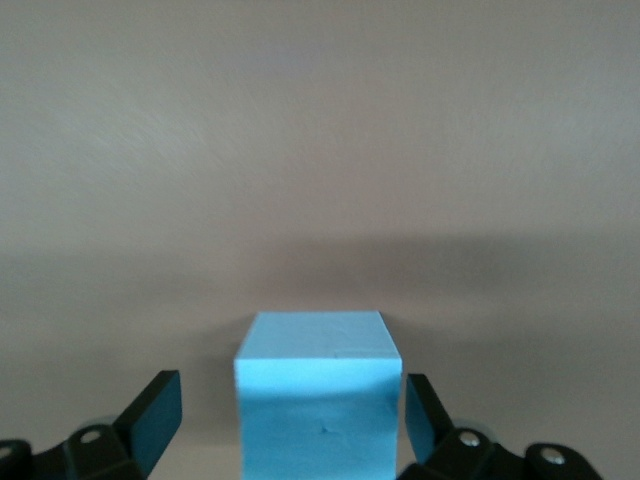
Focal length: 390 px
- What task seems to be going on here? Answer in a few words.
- Grasping a blue block
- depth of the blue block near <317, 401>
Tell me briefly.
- The range from the camera to the blue block near <317, 401> is 0.145 m.
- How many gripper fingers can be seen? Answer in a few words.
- Two fingers
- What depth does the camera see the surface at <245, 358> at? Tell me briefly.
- Along the camera's viewing axis, the surface at <245, 358> is 0.145 m out.
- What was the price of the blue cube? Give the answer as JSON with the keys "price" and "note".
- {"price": null, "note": "The price can't be told from the photo."}
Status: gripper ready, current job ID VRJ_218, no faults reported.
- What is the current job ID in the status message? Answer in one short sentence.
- The current job ID is VRJ_218.
